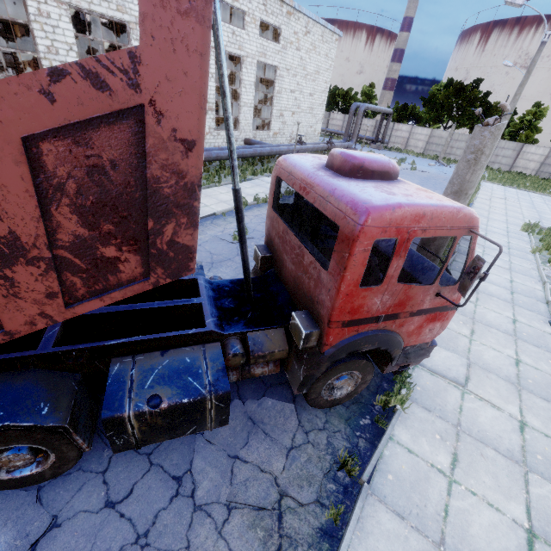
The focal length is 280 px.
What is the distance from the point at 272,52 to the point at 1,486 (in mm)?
29284

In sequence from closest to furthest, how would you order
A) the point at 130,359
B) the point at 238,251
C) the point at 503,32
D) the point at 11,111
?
the point at 11,111
the point at 130,359
the point at 238,251
the point at 503,32

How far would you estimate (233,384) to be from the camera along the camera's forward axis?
16.8 feet

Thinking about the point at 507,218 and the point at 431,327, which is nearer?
the point at 431,327

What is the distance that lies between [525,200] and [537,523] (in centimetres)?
2823

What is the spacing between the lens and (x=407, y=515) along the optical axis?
3777mm

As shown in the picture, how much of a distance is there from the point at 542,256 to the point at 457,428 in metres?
12.6

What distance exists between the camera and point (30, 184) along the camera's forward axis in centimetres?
165

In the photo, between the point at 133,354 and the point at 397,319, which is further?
the point at 397,319

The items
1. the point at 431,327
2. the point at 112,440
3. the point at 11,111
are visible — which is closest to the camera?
the point at 11,111

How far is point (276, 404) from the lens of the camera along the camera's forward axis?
4816 mm

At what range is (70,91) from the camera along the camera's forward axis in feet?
4.86

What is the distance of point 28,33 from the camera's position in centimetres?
2402

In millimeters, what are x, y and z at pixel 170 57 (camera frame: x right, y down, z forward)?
(-588, -1217, 1536)

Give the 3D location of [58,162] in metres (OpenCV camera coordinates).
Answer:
(-1.30, -0.68, 1.66)

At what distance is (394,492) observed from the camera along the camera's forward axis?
3982 mm

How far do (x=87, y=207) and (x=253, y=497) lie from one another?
13.1 feet

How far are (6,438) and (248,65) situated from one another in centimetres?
2629

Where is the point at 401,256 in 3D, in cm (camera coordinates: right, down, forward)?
(146, -22, 320)

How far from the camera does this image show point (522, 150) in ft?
121

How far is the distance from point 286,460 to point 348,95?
193ft

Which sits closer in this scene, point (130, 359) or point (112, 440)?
point (112, 440)

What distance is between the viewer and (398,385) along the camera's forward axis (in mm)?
4984
